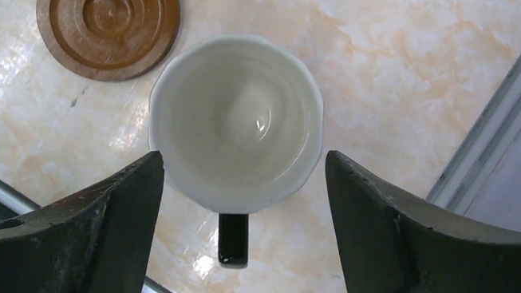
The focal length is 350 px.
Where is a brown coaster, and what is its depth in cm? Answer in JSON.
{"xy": [108, 5], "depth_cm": 27.1}
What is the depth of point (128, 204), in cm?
10.6
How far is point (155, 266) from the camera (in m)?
0.279
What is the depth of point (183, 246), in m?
0.280
